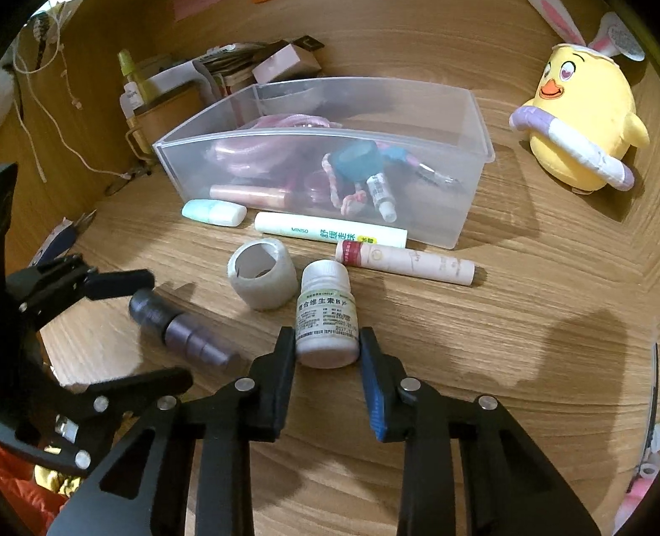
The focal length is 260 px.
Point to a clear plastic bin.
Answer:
(463, 212)

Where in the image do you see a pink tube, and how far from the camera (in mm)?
[405, 262], 144 mm

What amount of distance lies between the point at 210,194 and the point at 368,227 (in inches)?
5.92

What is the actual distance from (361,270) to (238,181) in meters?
0.119

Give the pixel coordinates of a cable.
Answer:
(98,170)

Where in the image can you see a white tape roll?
[262,279]

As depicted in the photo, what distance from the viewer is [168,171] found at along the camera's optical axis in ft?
0.656

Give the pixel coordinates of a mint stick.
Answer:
(214, 212)

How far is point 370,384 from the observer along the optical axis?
8.9 centimetres

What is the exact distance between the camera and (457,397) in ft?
0.342

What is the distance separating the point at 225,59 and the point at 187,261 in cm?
27.7

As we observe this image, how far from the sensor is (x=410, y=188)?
13.6cm

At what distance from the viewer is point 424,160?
118mm

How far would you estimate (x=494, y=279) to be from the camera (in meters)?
0.142

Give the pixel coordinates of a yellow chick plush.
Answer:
(581, 127)

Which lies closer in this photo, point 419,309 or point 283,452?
point 283,452

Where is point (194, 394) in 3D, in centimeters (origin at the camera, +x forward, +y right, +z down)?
(11.9, -7.6, 7.2)

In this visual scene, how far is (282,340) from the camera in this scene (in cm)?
10.7

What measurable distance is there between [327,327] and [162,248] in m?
0.185

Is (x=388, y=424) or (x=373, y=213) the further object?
(x=373, y=213)

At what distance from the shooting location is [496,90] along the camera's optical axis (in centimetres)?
24.1

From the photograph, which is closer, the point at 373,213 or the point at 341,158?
the point at 341,158

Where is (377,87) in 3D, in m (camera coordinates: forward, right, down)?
(0.217, 0.050, -0.187)
